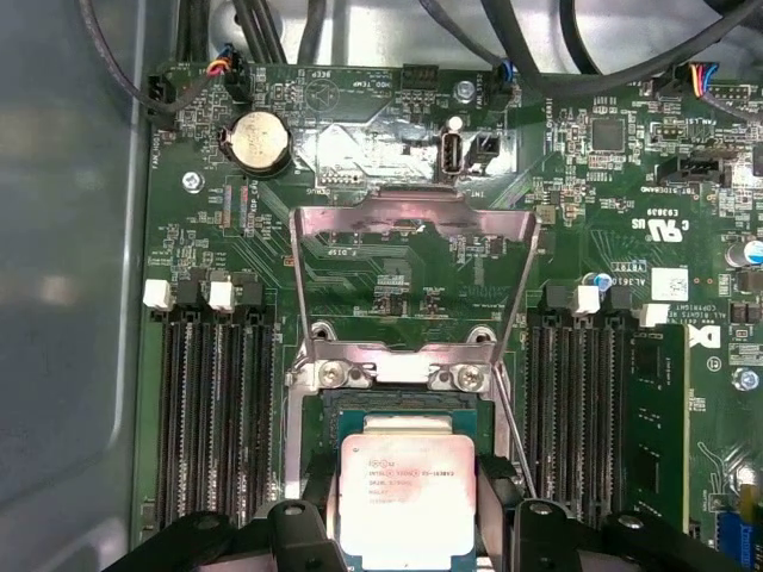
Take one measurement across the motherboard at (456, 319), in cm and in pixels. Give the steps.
Real size ≈ 14.1 cm
Edge pixels: (450, 477), (466, 70)
Size in the image = √((466 - 450)² + (477 - 70)²) = 407 px
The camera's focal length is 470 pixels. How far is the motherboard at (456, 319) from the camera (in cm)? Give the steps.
Distance from the camera = focal length · real size / size in the image = 470 · 14.1 / 407 = 16.3 cm
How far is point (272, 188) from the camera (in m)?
0.167
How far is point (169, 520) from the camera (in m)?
0.159
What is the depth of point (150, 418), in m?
0.161
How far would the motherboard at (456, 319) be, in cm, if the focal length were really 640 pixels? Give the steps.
Distance from the camera = focal length · real size / size in the image = 640 · 14.1 / 407 = 22.2 cm
